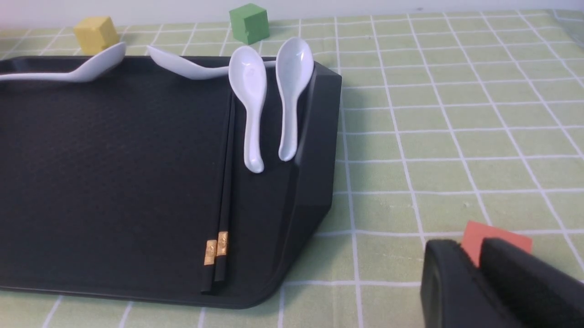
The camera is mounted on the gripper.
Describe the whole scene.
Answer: A black tray on the left has white spoons along its edges and two slim black sticks with tan ends inside it. Yellow and green blocks sit behind the tray, and a red block is to the right on the gridded surface. Part of a dark gripper shows at the lower right.
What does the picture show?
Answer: A black tray holding white spoons and two thin black sticks, with a few coloured blocks around it.
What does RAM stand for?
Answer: Random access memory
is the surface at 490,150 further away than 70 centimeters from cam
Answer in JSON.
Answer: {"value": false}
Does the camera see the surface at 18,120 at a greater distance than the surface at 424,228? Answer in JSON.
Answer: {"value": true}
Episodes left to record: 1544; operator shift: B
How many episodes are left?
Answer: There are 1544 episodes left to record.
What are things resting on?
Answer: They are on a pale green surface marked with a grid of light lines.
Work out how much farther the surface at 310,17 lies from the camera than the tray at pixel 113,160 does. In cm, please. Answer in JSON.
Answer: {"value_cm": 20.7}
